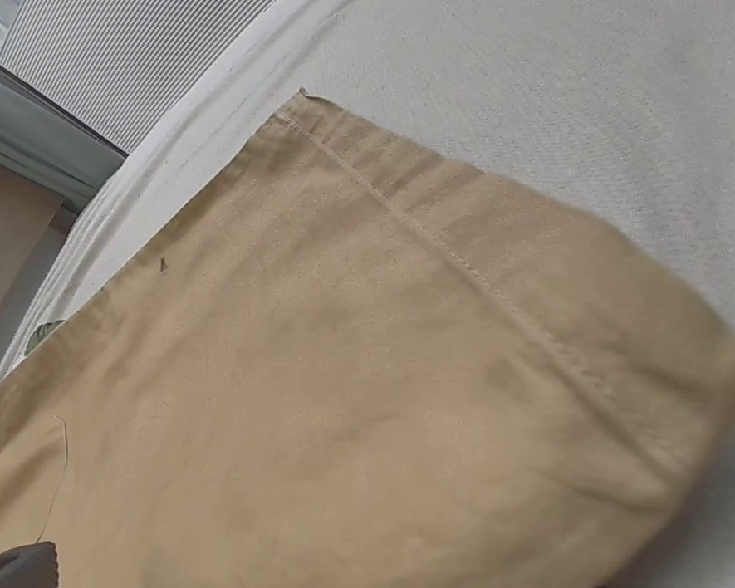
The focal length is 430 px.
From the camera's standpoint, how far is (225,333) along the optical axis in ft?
0.499

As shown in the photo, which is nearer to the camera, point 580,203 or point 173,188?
point 580,203

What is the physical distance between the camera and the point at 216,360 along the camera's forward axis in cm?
14.4

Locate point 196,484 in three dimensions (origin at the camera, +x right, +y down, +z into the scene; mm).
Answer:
(-46, 53, 106)

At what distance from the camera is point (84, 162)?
3.613ft

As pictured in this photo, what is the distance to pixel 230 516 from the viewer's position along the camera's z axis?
9.0 centimetres

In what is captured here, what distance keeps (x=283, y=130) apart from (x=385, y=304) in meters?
0.143

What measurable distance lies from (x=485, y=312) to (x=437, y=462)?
32 millimetres

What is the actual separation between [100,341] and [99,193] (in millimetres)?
1140

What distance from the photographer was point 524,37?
15.3 centimetres

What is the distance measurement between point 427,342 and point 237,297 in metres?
0.096

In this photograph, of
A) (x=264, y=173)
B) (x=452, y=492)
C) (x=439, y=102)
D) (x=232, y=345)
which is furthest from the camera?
(x=264, y=173)

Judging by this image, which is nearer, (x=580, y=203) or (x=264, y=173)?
(x=580, y=203)

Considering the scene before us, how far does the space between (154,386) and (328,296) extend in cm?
9.7

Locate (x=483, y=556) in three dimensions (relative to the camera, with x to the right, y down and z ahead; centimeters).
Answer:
(2.0, 4.0, 6.2)

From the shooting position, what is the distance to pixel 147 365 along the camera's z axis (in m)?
0.185

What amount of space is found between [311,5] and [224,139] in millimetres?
216

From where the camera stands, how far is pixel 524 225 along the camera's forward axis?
0.097 meters

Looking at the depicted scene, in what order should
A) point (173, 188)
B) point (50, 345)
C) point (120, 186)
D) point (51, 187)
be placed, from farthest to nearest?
point (51, 187) > point (120, 186) > point (173, 188) > point (50, 345)

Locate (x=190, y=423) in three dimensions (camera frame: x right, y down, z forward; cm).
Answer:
(-5.7, 4.3, 13.0)

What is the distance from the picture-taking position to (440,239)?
0.112 m

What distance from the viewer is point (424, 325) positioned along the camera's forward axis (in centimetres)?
9.8

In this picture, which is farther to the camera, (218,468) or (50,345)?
(50,345)
